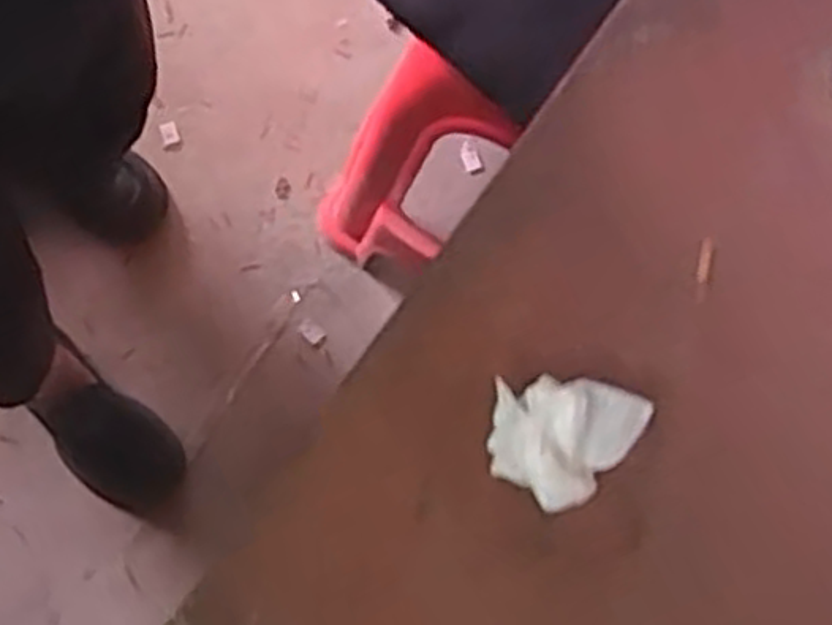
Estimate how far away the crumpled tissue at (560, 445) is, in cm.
51.8
